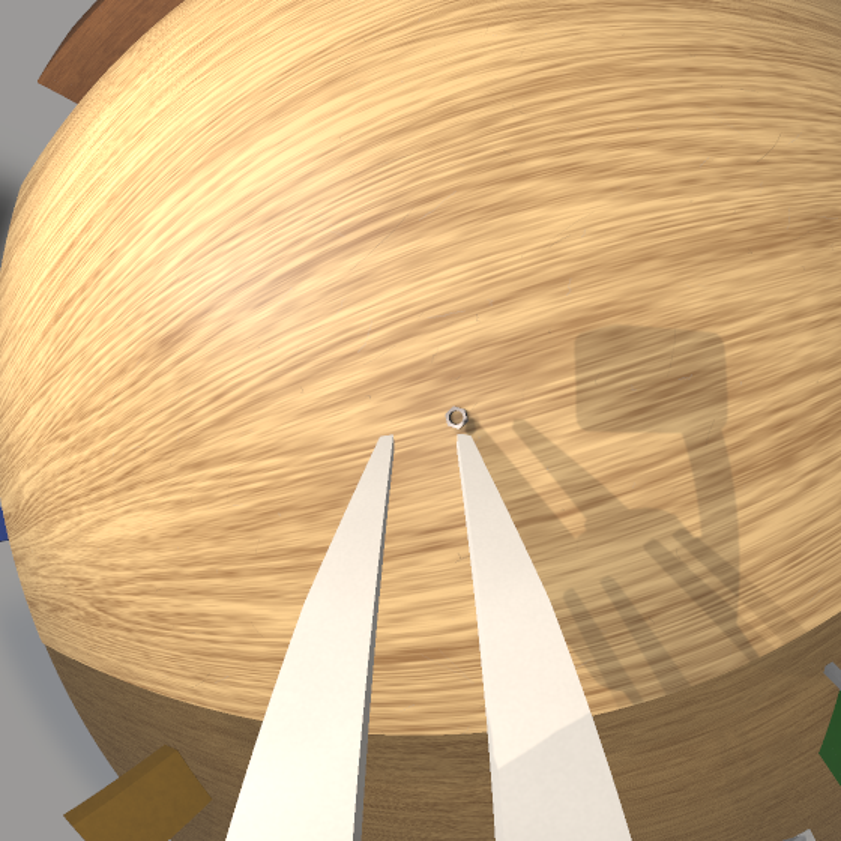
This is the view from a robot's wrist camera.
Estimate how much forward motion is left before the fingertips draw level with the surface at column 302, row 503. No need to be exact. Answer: Approx. 6 centimeters
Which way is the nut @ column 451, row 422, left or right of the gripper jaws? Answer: Right
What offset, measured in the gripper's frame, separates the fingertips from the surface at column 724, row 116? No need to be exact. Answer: Right: 19 centimeters, up: 16 centimeters, forward: 12 centimeters
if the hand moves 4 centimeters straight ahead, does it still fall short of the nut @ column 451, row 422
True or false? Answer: True
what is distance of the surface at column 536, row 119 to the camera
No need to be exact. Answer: Approx. 17 centimeters
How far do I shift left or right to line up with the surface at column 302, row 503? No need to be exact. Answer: Left: 7 centimeters
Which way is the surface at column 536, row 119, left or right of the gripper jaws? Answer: Right
